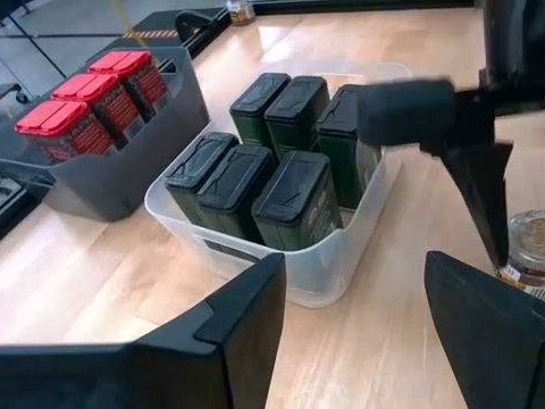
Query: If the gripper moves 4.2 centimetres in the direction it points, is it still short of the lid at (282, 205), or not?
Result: Yes
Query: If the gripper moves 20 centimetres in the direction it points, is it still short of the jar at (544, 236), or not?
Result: No
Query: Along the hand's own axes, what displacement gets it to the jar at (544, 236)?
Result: Right by 11.5 centimetres; down by 2.8 centimetres; forward by 8.8 centimetres
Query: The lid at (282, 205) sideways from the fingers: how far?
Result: Left by 3.0 centimetres
